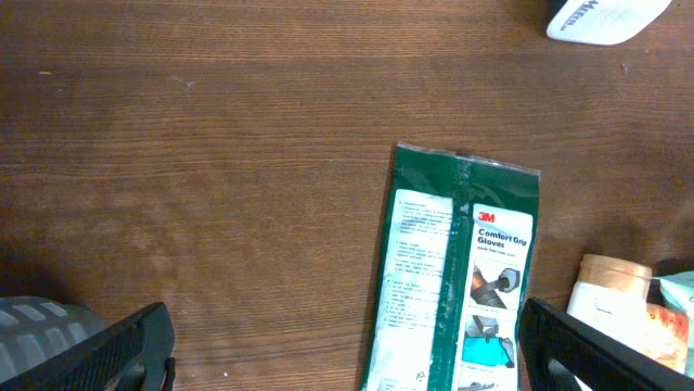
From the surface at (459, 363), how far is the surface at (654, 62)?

0.373 m

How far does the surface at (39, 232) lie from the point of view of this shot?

0.295 m

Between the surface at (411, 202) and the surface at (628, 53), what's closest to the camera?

The surface at (411, 202)

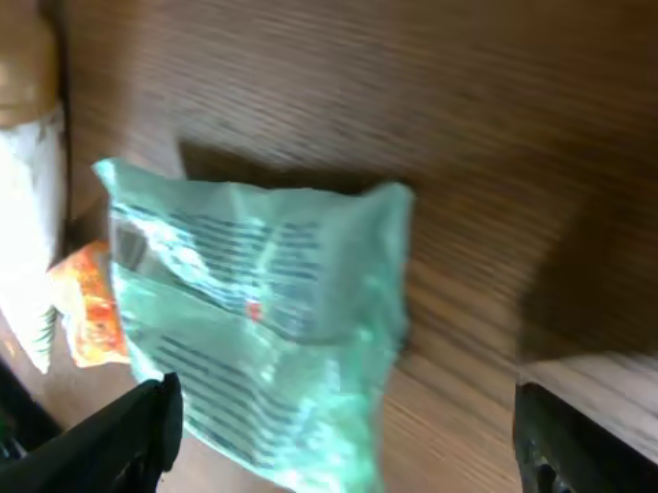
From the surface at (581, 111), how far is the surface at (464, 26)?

0.028 m

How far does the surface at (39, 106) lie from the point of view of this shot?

0.169 m

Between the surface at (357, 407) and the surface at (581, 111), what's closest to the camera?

The surface at (581, 111)

